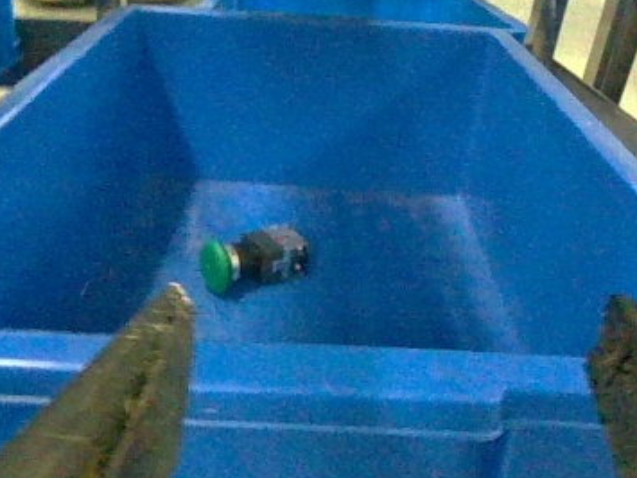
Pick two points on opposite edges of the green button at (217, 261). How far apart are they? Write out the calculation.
Real size: about 4.0 cm
Endpoints: (217, 241), (217, 293)
Apparent size = 293 - 241 = 52 px
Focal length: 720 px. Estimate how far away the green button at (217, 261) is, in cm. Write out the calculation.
Depth = focal length * real size / apparent size = 720 * 4.0 / 52 = 55.4 cm
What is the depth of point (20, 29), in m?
1.070
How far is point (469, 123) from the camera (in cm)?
67.1
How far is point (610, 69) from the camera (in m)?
1.017
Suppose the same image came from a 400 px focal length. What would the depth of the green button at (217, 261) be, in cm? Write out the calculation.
Depth = focal length * real size / apparent size = 400 * 4.0 / 52 = 30.8 cm
